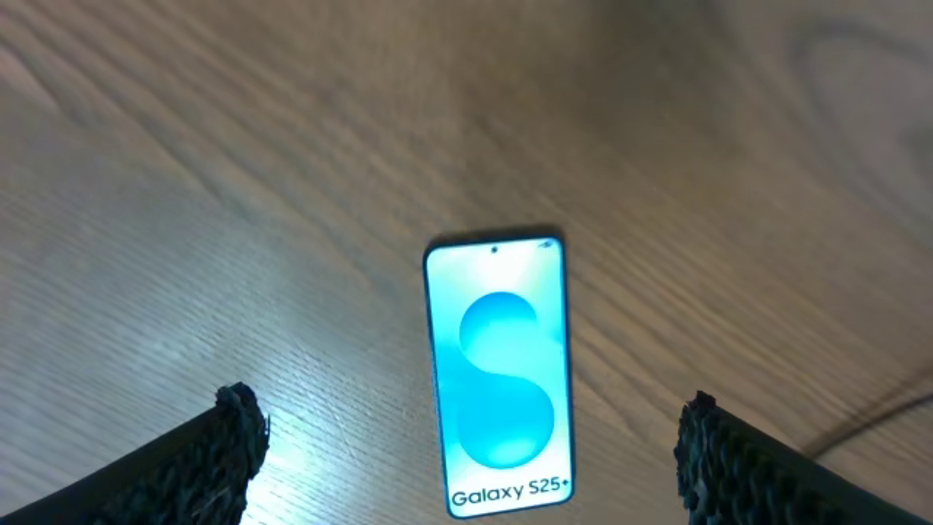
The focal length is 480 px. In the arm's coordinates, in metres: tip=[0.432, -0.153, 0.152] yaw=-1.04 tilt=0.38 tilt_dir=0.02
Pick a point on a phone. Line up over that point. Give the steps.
Phone: at (493, 270)
Going straight down, the gripper lands at: (409, 286)
Error right in the image ~ 0.043 m
Error up in the image ~ 0.010 m
Image right, in the arm's axes = (cos(yaw), sin(yaw)) = (cos(-1.04), sin(-1.04)) = (0.506, -0.862)
Image up, in the arm's axes = (-sin(yaw), cos(yaw)) = (0.862, 0.506)
Move = error right * image right + error up * image up = 0.043 * (0.506, -0.862) + 0.010 * (0.862, 0.506) = (0.030, -0.032) m
New position = tip + move = (0.432, -0.153) + (0.030, -0.032) = (0.462, -0.185) m
Distance to move = sqrt(0.030**2 + (-0.032)**2) = 0.044 m
Lined up already (within 0.02 m)? 0.044 >= 0.02, so no
